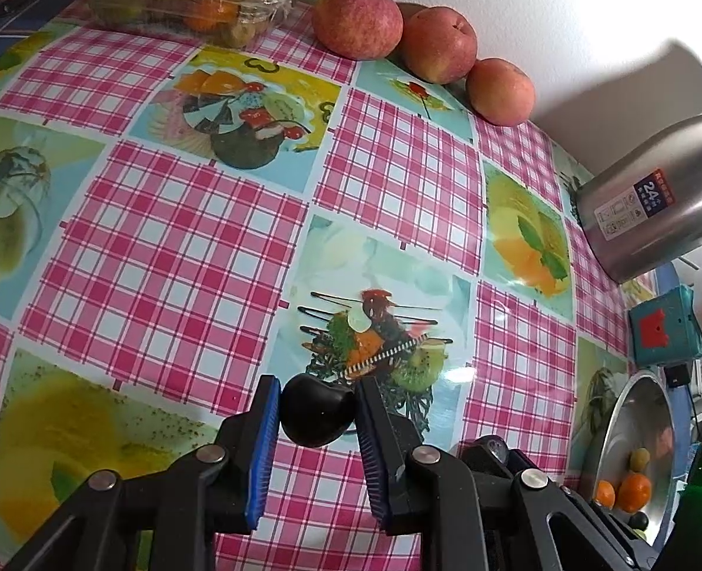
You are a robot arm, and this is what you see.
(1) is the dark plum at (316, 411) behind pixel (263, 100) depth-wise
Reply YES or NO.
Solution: NO
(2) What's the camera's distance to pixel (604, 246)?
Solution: Somewhere near 31.9 cm.
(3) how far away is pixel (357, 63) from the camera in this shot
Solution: The depth is 27.6 cm.
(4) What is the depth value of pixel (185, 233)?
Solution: Depth: 16.8 cm.
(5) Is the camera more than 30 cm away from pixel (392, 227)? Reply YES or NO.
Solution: NO
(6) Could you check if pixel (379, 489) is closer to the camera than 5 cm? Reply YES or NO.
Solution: NO
